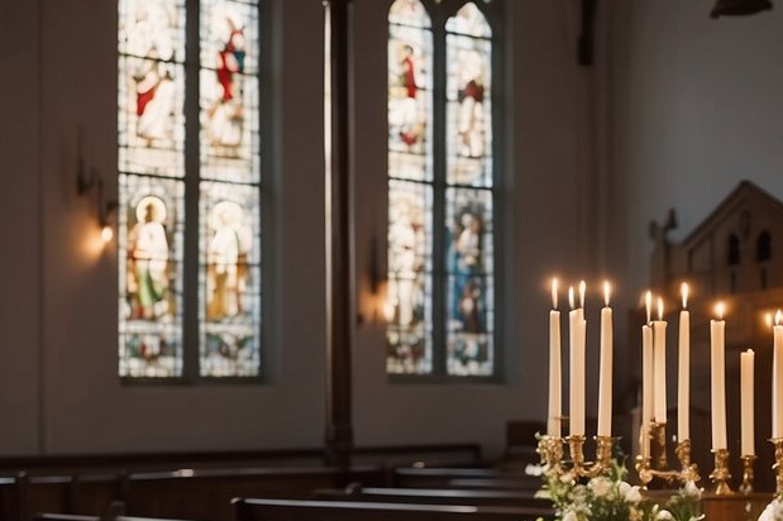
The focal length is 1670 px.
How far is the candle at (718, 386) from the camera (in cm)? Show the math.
Opposite edges: (717, 303), (719, 451)
True size: about 30.8 cm
Size in the image = sqrt((719 - 717)^2 + (451 - 303)^2) = 148 px
Distance = focal length * true size / size in the image = 1670 * 30.8 / 148 = 347.5 cm
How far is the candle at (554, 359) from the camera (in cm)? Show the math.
Opposite edges: (555, 277), (554, 438)
True size: about 34.8 cm
Size in the image = sqrt((555 - 554)^2 + (438 - 277)^2) = 161 px
Distance = focal length * true size / size in the image = 1670 * 34.8 / 161 = 361.0 cm
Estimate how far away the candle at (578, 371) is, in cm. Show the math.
Opposite edges: (577, 283), (577, 438)
True size: about 33.2 cm
Size in the image = 438 - 283 = 155 px
Distance = focal length * true size / size in the image = 1670 * 33.2 / 155 = 357.7 cm
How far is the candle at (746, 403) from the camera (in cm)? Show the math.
Opposite edges: (747, 350), (748, 457)
True size: about 21.5 cm
Size in the image = sqrt((748 - 747)^2 + (457 - 350)^2) = 107 px
Distance = focal length * true size / size in the image = 1670 * 21.5 / 107 = 335.6 cm
